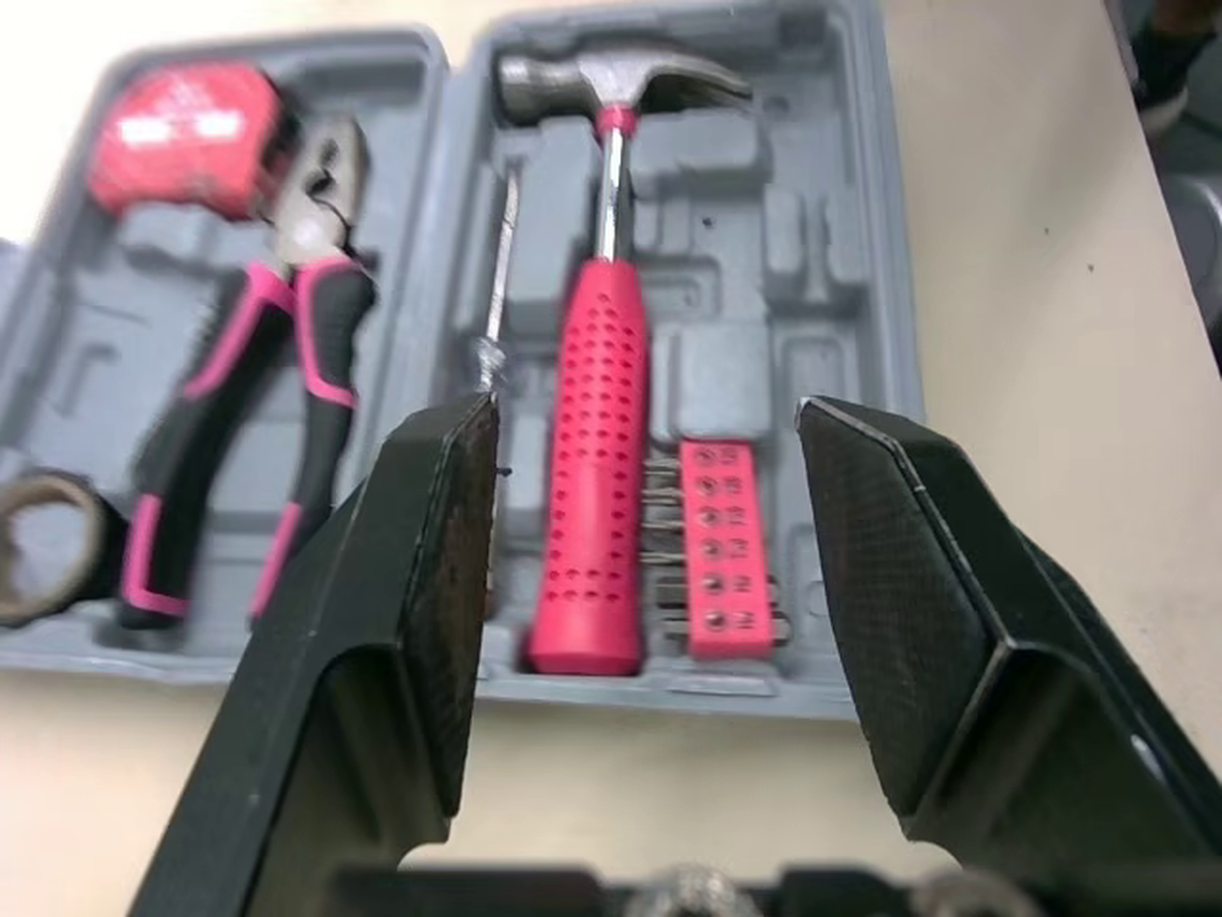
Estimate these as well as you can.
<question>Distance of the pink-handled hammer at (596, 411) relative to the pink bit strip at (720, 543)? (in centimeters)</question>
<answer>about 4.2 cm</answer>
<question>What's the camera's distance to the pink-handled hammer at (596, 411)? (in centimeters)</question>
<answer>about 17.3 cm</answer>
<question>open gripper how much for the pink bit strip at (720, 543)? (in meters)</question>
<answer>about 0.017 m</answer>
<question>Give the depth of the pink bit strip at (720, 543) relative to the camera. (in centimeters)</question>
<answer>about 15.8 cm</answer>
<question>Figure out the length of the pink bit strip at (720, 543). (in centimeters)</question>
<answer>about 4.7 cm</answer>
